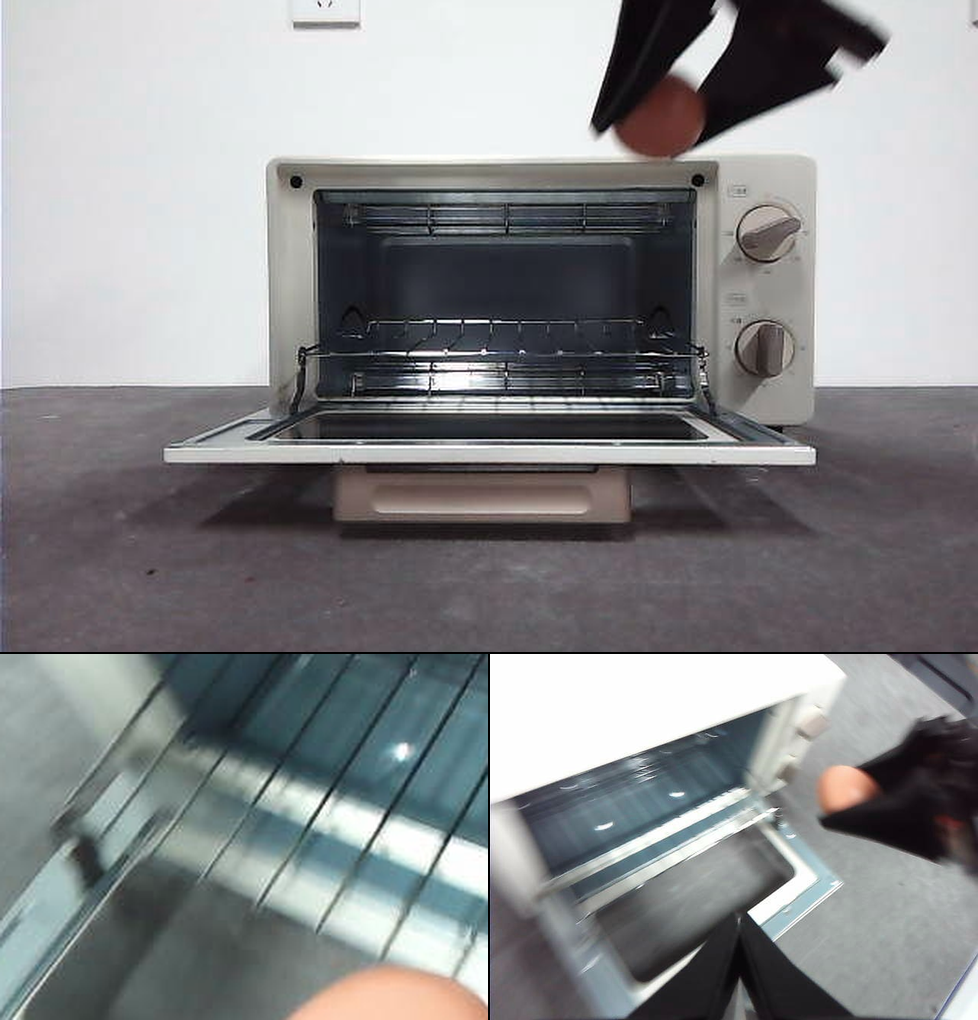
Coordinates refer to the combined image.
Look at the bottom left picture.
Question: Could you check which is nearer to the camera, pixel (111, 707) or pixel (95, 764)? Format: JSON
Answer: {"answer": "pixel (111, 707)"}

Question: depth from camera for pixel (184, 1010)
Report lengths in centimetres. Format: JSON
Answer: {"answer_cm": 34.8}

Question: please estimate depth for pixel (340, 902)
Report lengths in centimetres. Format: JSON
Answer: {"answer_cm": 35.3}

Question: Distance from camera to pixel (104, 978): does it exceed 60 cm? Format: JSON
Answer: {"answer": false}

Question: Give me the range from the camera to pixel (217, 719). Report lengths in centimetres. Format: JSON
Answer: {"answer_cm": 37.8}

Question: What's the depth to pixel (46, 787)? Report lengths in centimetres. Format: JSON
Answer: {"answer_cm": 43.9}

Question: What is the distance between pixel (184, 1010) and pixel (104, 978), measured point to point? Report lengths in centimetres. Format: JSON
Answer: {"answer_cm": 4.1}

